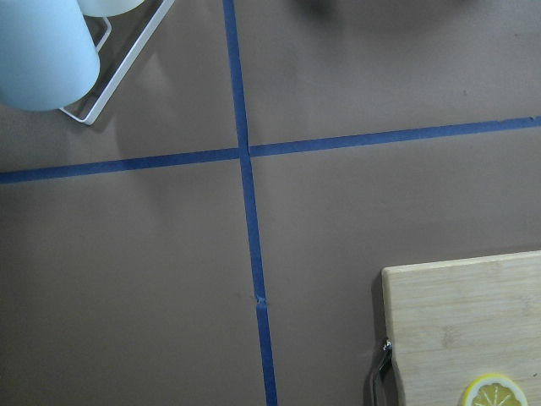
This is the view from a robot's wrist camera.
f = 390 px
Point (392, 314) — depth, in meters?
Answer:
0.340 m
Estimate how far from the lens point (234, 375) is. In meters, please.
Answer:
0.351 m
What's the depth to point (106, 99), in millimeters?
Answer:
343 mm
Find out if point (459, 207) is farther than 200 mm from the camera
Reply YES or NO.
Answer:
YES
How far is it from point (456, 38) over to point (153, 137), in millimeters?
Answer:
284 mm
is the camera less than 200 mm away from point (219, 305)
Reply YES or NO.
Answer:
NO
